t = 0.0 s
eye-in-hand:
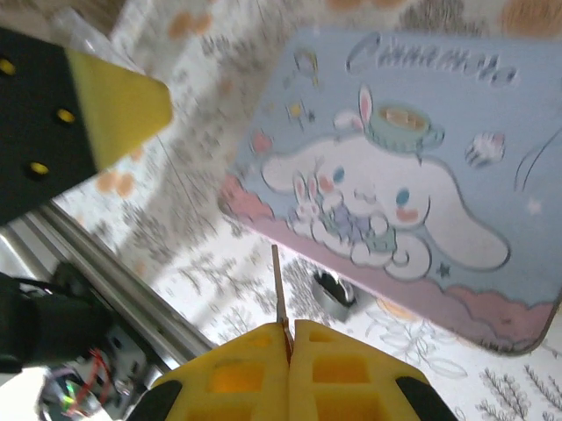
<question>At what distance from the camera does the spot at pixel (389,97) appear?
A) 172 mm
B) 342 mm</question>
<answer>A</answer>
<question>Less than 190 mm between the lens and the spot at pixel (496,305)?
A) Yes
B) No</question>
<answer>A</answer>
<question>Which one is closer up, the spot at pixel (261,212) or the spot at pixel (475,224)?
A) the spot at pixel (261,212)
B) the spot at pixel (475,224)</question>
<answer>B</answer>
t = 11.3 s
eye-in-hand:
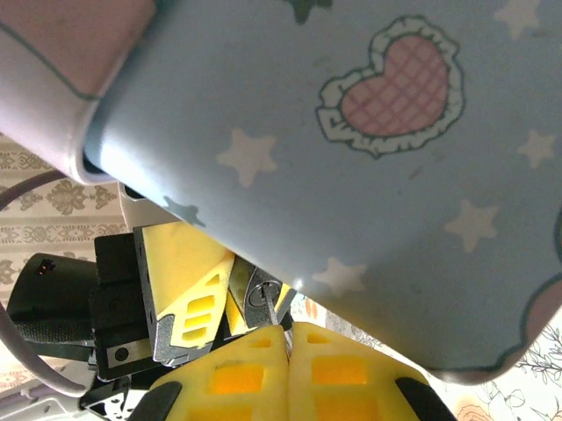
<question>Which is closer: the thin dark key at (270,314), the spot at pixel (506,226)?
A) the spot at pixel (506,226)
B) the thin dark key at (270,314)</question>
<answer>A</answer>
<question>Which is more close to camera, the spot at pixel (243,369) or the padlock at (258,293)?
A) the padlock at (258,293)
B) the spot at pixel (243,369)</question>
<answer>B</answer>
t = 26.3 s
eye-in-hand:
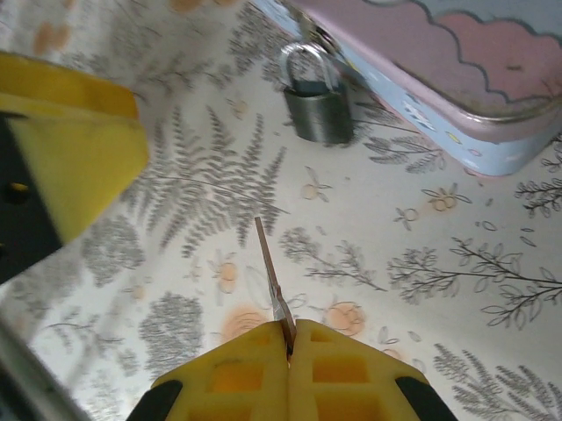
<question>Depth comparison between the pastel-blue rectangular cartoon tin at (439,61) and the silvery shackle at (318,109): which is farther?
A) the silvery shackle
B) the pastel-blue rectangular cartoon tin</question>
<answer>A</answer>
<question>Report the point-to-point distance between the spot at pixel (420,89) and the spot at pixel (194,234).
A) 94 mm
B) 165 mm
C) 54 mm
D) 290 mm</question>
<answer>B</answer>
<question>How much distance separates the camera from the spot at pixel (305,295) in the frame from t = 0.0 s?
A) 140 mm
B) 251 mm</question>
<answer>B</answer>
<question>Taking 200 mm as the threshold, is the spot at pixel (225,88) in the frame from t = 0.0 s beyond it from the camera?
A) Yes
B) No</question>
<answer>A</answer>
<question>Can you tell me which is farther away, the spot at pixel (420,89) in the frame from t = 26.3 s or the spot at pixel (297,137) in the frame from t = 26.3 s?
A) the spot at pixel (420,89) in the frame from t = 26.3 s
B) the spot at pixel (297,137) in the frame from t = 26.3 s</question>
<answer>B</answer>
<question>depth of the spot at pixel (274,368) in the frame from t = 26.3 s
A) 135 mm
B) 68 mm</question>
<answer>B</answer>
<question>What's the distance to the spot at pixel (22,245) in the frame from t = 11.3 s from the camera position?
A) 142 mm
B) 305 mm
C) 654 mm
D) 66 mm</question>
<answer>C</answer>
